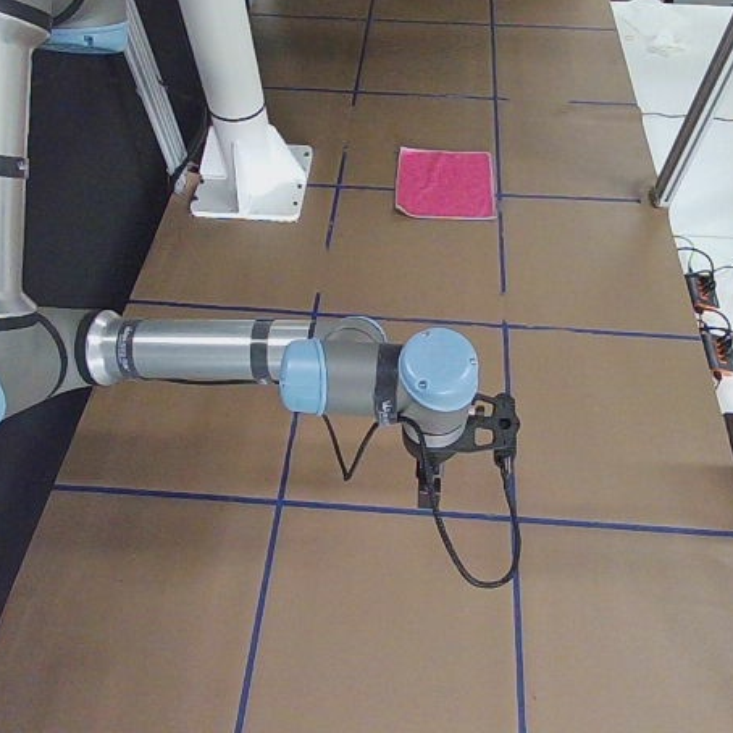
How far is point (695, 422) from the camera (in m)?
1.110
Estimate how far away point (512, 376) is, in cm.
116.5
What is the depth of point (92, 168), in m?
1.237
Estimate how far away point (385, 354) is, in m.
0.583
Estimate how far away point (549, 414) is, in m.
1.118
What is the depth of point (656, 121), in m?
1.800
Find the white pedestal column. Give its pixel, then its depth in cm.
(246, 170), 136.2 cm
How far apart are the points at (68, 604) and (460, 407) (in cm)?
75.6
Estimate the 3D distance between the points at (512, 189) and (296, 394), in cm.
105.6
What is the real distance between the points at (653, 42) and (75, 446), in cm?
213.2
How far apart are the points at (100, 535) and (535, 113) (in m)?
1.450
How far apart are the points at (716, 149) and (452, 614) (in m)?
1.516
